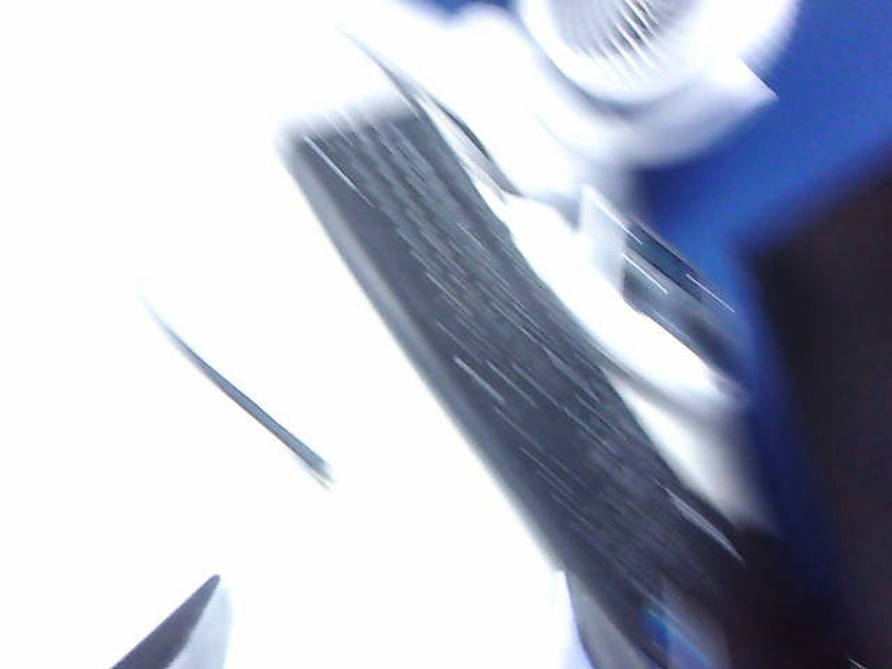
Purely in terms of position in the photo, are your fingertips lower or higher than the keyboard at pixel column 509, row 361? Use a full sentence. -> The fingertips are lower in the photo.
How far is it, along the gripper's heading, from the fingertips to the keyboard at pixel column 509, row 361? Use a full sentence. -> Projected onto the approach axis, the distance from the fingertips to the keyboard comes to 34.2 centimetres.
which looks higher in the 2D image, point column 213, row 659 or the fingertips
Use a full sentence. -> In the 2D image, the fingertips appear higher than point column 213, row 659.
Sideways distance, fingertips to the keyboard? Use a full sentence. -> The lateral move that lines the hand up with the keyboard is 4.4 centimetres right.
